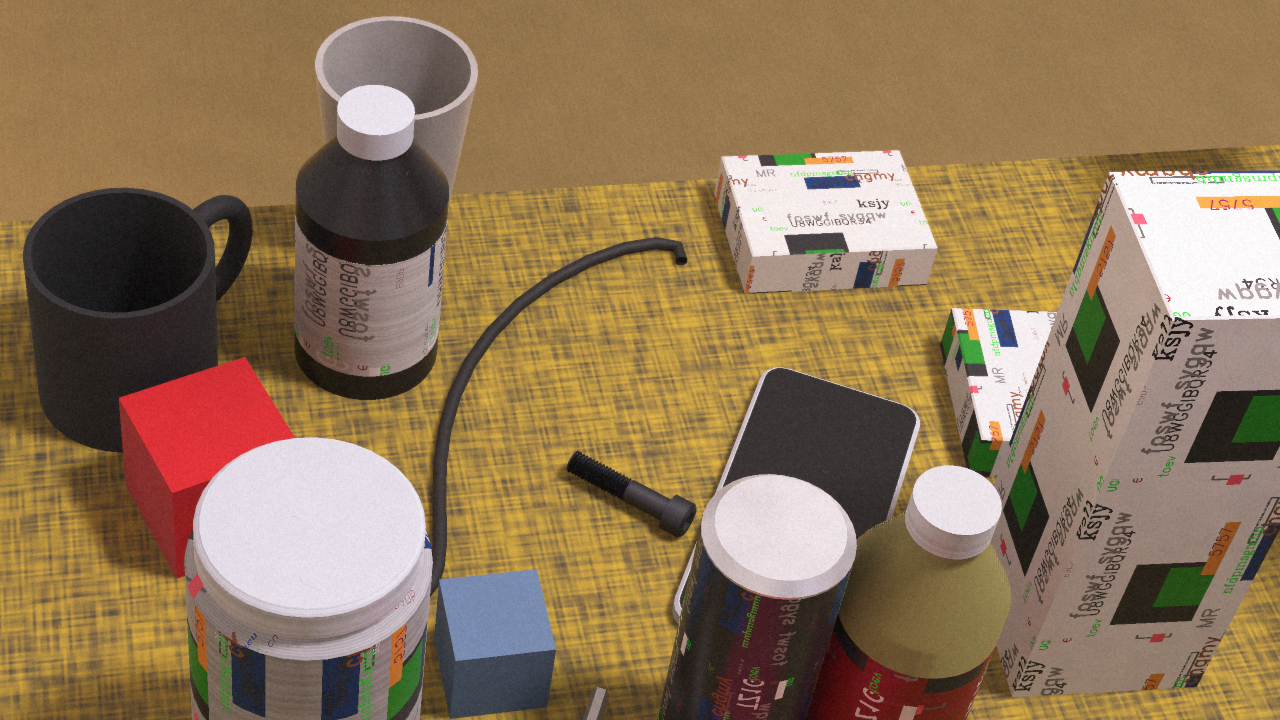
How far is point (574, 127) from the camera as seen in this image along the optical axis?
6.721ft

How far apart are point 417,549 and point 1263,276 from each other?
0.961 ft

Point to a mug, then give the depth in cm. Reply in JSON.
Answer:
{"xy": [119, 274], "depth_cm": 91.9}

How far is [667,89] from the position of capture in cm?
210.3

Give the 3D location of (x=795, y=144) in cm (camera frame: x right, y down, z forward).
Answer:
(14.7, -20.3, 207.0)

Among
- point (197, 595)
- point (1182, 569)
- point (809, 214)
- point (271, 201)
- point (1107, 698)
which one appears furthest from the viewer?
point (271, 201)

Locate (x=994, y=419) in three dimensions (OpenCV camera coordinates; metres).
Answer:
(0.151, 0.025, 0.932)

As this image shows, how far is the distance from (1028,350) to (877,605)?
0.820ft

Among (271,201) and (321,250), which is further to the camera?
(271,201)

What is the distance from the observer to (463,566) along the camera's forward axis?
876 mm

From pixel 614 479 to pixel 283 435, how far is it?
0.141 metres

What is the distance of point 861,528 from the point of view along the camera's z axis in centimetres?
90.4

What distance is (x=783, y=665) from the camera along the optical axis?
0.749 meters

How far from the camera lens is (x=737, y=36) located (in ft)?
7.126

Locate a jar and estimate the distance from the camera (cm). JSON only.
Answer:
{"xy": [308, 587], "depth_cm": 67.5}

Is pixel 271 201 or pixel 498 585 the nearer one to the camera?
pixel 498 585

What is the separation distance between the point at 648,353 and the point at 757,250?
6.9 centimetres

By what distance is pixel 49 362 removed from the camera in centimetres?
87.1

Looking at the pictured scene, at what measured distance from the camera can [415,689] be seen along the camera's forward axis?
737mm
